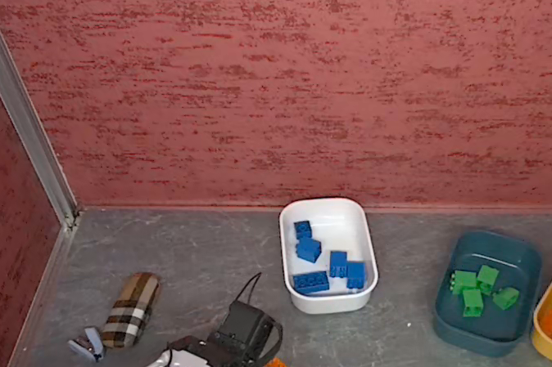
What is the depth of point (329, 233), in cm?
118.5
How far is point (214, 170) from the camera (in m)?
1.19
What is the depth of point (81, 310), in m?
1.09
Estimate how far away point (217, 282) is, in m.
1.13
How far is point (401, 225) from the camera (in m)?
1.22
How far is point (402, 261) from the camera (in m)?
1.16
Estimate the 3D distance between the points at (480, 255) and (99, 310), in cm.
72.7
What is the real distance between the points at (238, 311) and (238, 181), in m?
0.52
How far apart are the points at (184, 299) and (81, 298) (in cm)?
19.2
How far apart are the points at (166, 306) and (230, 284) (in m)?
0.12
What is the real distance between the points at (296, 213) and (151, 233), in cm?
30.6
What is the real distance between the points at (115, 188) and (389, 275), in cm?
60.0
